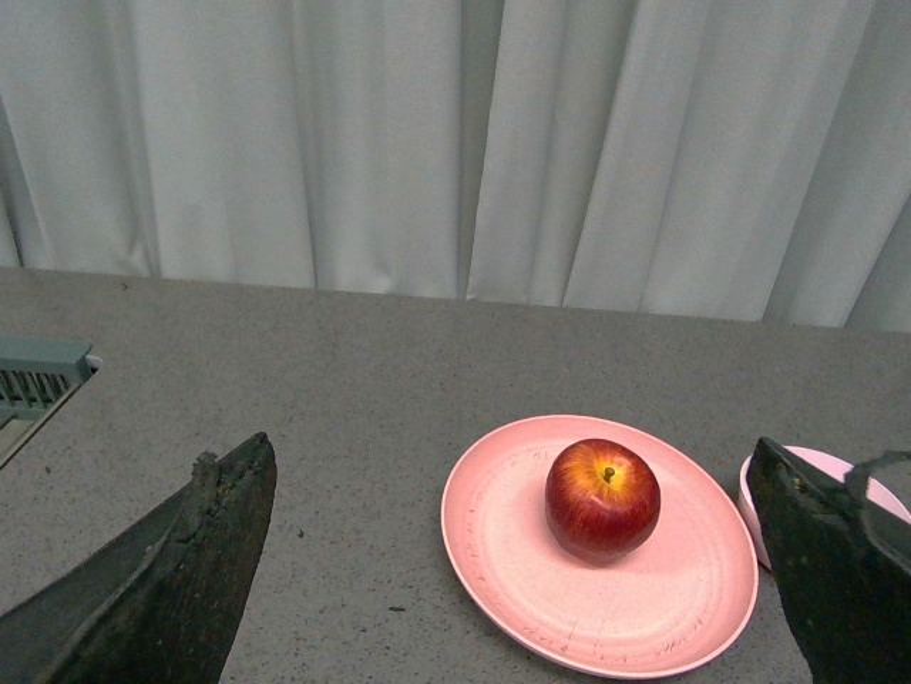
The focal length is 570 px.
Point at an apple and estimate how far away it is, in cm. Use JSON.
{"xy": [602, 492], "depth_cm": 37.9}
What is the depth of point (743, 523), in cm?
42.1
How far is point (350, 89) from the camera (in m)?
0.615
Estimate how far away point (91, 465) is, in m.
0.469
